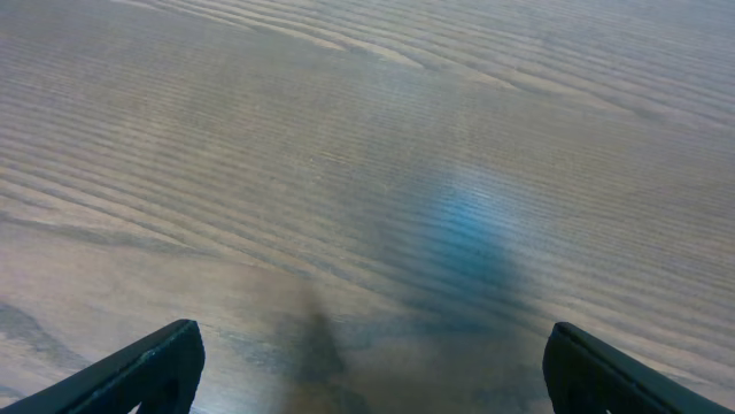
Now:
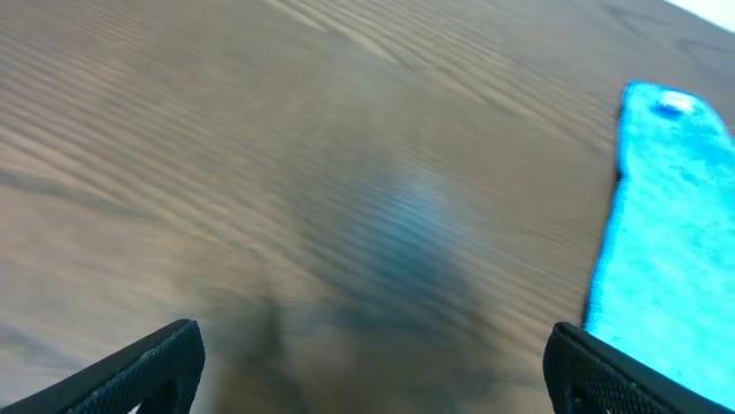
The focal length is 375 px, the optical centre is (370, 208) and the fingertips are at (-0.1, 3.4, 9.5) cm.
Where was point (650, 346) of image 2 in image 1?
out of view
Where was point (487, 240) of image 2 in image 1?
[539, 230]
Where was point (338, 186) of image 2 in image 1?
[377, 198]
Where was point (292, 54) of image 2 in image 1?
[317, 79]
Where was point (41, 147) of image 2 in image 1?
[112, 204]
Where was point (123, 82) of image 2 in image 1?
[171, 134]
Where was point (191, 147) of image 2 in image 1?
[237, 183]
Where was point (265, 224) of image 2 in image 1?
[313, 245]
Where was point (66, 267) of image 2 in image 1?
[144, 309]
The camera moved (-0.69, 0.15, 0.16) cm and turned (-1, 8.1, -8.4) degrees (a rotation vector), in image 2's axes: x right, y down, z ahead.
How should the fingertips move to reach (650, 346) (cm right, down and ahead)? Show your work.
In image 1: out of view, so can't triangulate
Depth by eye ~ 21.9 cm
Right of the camera ~ 16.6 cm
Down from the camera ~ 8.2 cm
Offset = (right, down, depth) - fingertips = (16.6, 8.2, 21.9) - (-0.1, 3.4, 9.5) = (16.7, 4.8, 12.4) cm
Would the fingertips close on that exact spot? no
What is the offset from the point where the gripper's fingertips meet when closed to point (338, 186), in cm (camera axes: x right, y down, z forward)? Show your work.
In image 1: (377, 198)
Lens distortion: small
Without the rotation = (377, 198) rotated by (1, -8.1, 8.4) degrees = (326, 189)
Disparity in x = 326 - 338 = -12 px
Pixels from centre = 326 - 370 = -44 px
Depth = (focal length * move right - pixels from centre * move ahead) / disparity = (375 * (-0.69) - (-44) * 0.16) / (-12) = (-258.75 - (-7.04)) / (-12) = -251.71 / (-12) = 21.0 cm
Right of the camera = (x - centre x) * depth / focal length = (338 - 370) * 21.0 / 375 = -1.8 cm
Down from the camera = (y - centre y) * depth / focal length = (186 - 208) * 21.0 / 375 = -1.2 cm
Offset = (right, down, depth) - fingertips = (-1.8, -1.2, 21.0) - (-0.1, 3.4, 9.5) = (-1.7, -4.6, 11.5) cm
Would the fingertips close on that exact spot? no
